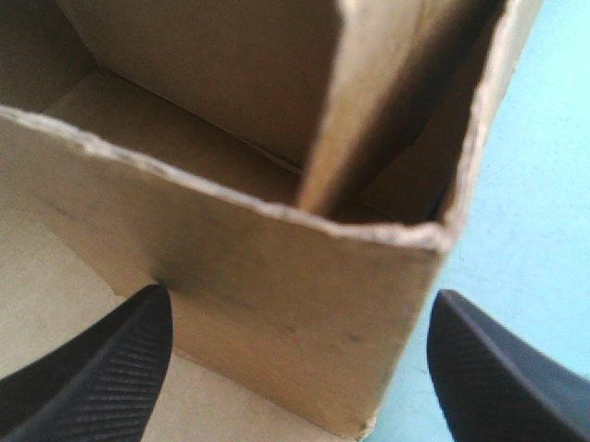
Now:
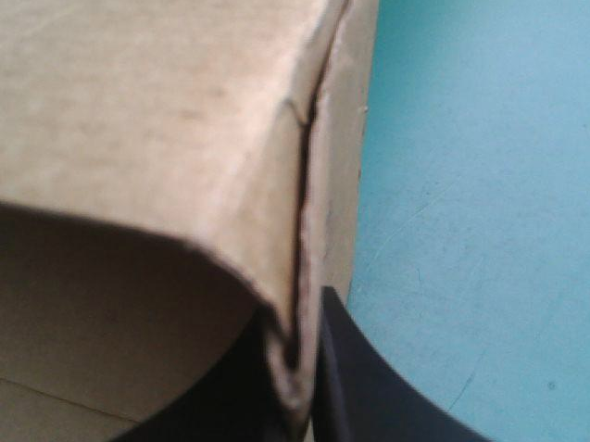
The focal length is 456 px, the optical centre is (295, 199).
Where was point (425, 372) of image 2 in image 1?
hidden
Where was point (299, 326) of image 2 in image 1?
moved
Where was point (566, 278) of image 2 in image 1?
out of view
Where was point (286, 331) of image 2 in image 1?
moved
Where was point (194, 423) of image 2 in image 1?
on the gripper
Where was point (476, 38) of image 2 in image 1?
[543, 22]
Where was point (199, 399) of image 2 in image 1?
on the gripper
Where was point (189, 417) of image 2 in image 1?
on the gripper
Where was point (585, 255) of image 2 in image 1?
out of view
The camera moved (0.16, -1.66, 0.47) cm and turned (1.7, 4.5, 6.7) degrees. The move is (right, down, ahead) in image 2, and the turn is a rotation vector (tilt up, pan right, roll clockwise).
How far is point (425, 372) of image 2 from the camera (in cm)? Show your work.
Match in image 1: hidden, so can't triangulate
Depth ≈ 22.6 cm
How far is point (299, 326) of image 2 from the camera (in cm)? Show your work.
Match in image 1: it moved, so can't triangulate
Depth ≈ 9.4 cm
